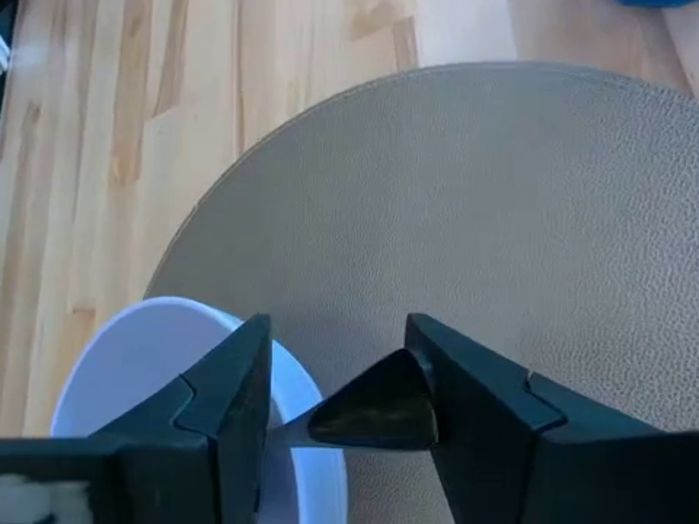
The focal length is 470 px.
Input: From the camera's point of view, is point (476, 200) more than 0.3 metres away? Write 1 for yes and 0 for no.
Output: 0
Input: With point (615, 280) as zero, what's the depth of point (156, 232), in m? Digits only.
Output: 0.139
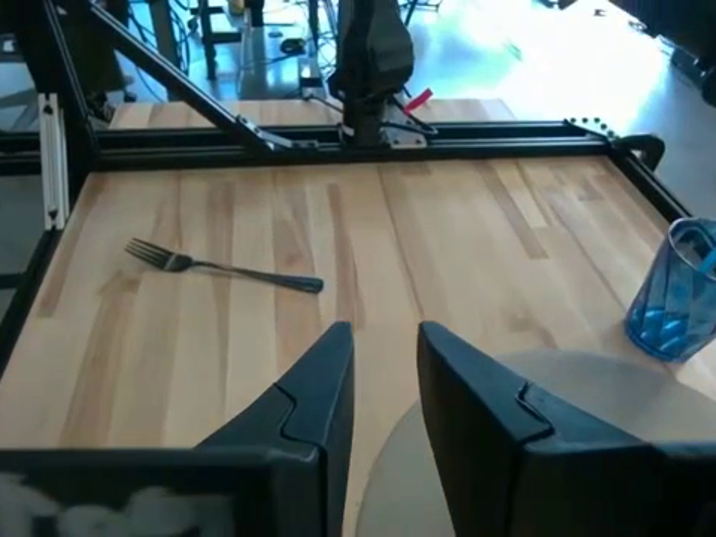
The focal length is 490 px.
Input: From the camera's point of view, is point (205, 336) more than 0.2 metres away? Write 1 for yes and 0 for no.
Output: 1
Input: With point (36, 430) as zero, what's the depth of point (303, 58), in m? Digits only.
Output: 2.355
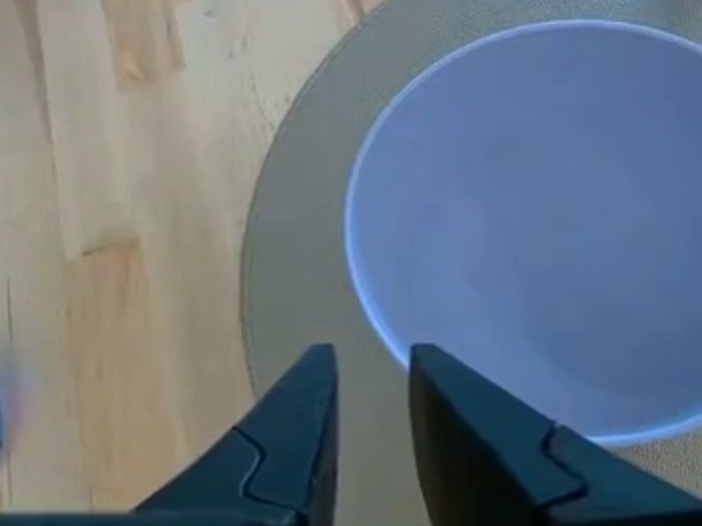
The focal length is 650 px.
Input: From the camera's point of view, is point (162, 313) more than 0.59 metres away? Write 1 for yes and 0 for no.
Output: 0
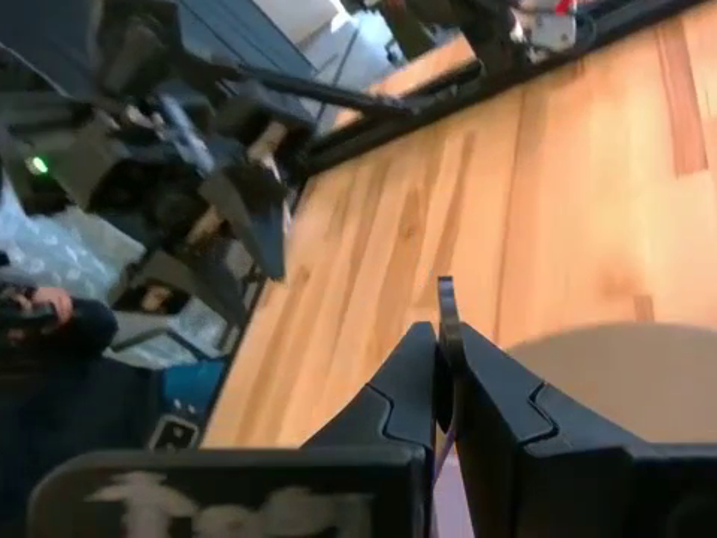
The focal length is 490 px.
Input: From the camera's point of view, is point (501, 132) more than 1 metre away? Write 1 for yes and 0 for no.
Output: 0
